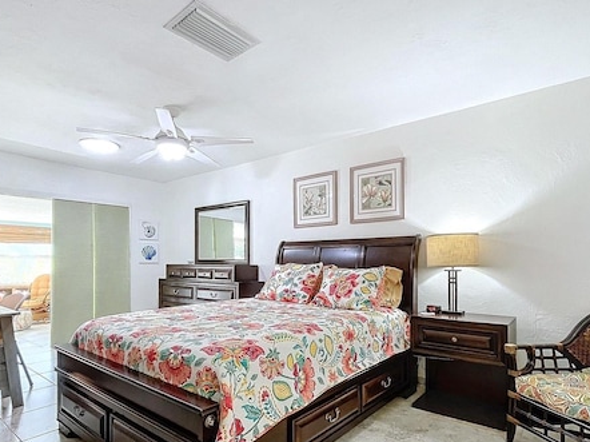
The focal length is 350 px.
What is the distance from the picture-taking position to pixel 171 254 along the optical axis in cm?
628

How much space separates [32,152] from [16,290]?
4.38 metres

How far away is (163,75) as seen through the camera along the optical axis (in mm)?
2777

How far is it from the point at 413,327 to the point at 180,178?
15.3 feet

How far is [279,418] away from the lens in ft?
5.52

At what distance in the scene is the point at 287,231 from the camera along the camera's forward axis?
4624 mm

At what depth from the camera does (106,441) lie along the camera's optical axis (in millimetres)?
1925

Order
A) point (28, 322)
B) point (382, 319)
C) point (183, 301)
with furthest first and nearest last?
point (28, 322) > point (183, 301) > point (382, 319)

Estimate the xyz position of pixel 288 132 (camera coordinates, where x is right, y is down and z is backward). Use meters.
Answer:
(-0.06, -0.94, -3.98)

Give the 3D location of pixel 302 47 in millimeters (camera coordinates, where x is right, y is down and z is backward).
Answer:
(51, -1113, -2425)

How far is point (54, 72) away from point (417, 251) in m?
3.37

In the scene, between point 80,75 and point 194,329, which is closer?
point 194,329

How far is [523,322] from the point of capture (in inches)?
113

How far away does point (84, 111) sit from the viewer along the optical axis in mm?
3437

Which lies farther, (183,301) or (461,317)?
(183,301)

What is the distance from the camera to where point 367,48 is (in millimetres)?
2432

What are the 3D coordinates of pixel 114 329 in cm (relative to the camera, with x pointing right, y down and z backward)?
(-117, 71, -222)

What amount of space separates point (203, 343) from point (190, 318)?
0.83m

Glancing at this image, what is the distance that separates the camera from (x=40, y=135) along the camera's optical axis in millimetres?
4065

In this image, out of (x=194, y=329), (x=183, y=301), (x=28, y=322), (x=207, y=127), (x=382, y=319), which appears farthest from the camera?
(x=28, y=322)

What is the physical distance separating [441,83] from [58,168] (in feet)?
16.6

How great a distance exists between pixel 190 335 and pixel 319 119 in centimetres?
249

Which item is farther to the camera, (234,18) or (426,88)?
(426,88)
